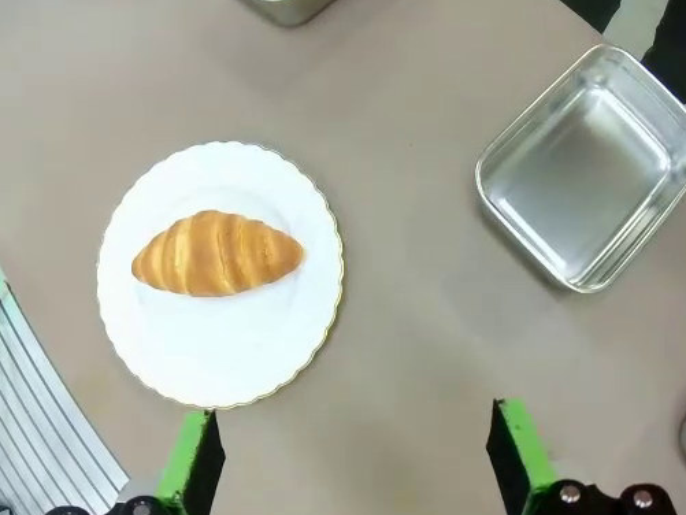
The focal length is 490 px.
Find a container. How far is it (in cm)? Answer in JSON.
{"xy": [579, 181], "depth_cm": 36.2}
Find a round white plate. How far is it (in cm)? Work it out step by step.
Location: (221, 352)
Opposite edges: (220, 143), (220, 407)
Apparent size = 407 - 143 = 264 px
Real size ~ 22.1 cm
Depth = focal length * real size / apparent size = 490 * 22.1 / 264 = 41.0 cm
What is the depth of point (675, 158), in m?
0.332
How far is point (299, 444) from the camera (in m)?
0.381
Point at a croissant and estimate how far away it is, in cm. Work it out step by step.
Location: (214, 254)
Opposite edges: (217, 211), (217, 296)
Apparent size = 296 - 211 = 85 px
Real size ~ 6.6 cm
Depth = focal length * real size / apparent size = 490 * 6.6 / 85 = 38.0 cm
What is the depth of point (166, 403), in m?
0.406
